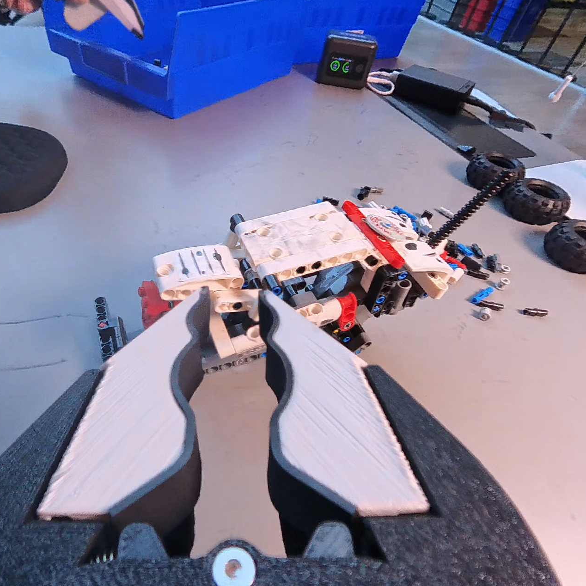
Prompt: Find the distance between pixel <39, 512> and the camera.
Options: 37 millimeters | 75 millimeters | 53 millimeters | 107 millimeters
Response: 53 millimeters

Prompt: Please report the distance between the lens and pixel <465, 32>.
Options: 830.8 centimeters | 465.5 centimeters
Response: 465.5 centimeters

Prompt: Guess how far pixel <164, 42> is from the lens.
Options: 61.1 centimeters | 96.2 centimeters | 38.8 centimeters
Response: 61.1 centimeters

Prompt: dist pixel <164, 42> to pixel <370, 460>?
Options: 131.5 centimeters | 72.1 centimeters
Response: 72.1 centimeters

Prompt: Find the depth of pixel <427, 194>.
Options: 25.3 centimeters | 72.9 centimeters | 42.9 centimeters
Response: 42.9 centimeters

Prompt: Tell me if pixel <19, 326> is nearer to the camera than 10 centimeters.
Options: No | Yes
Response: No

